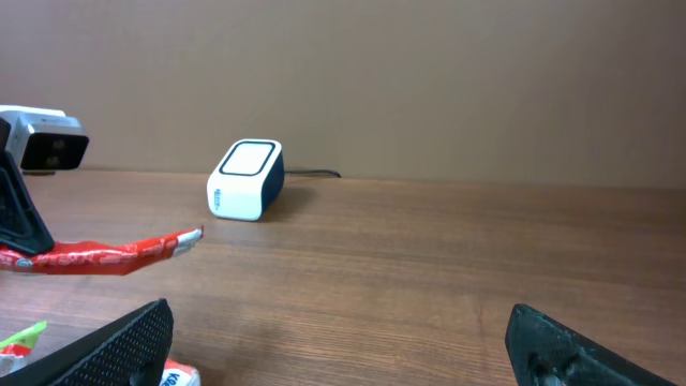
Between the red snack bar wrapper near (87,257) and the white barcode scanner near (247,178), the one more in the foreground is the red snack bar wrapper.
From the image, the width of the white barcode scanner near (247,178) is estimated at 11.2 centimetres.
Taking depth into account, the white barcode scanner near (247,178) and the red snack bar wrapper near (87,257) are 29.3 centimetres apart.
